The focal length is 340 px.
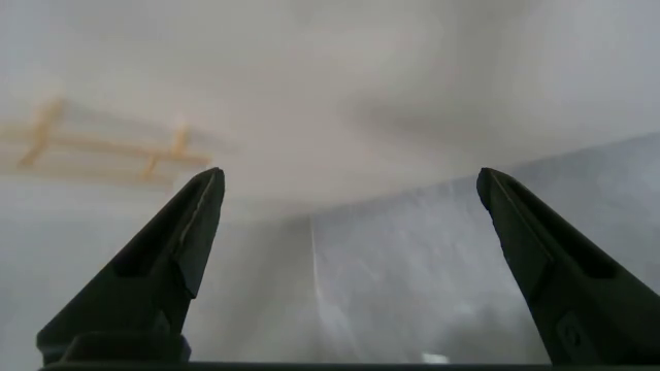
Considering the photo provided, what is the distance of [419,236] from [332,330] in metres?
0.391

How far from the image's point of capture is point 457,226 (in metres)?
0.668

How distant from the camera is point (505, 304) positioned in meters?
0.597

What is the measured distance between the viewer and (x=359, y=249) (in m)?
0.844

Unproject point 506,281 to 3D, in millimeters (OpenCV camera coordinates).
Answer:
(319, 174, 595)

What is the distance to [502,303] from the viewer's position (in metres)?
0.600

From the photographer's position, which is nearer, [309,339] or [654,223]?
[654,223]

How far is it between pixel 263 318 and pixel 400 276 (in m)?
0.353

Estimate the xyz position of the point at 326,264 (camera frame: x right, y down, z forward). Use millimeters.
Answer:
(-5, 219, 924)

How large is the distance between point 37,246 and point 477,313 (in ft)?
2.623

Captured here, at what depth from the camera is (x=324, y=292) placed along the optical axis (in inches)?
36.73

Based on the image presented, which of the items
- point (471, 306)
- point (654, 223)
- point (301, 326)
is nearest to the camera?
point (654, 223)

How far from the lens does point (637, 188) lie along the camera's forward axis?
0.476 metres

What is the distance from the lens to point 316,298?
93.8 cm

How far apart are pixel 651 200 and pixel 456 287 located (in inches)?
13.16

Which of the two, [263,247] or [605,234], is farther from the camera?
[263,247]

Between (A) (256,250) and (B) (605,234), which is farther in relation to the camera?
(A) (256,250)

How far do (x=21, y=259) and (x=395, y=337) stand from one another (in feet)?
2.431

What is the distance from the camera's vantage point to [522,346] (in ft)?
1.895

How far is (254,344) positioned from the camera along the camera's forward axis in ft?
2.629

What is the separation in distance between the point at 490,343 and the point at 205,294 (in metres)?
0.586

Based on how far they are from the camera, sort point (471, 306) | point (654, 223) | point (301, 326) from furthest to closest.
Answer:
point (301, 326) → point (471, 306) → point (654, 223)

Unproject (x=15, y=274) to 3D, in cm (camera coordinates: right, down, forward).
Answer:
(-52.1, 15.1, 55.7)
